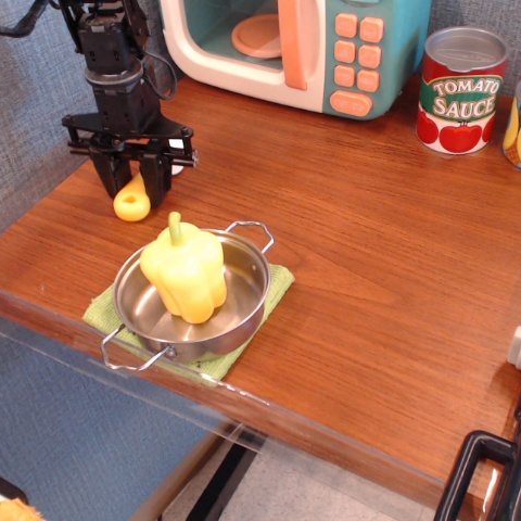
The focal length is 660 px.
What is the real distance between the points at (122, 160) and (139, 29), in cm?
11.3
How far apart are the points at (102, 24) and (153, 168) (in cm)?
10.7
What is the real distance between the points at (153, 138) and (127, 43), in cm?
6.8
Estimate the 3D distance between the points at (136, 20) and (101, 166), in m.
0.117
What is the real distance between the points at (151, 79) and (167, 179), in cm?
7.9
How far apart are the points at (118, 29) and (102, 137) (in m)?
0.094
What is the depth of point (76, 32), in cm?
44.1
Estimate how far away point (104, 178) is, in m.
0.508
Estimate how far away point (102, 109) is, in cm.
46.9
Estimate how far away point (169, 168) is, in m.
0.520
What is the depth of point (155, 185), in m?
0.503
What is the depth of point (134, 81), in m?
0.453
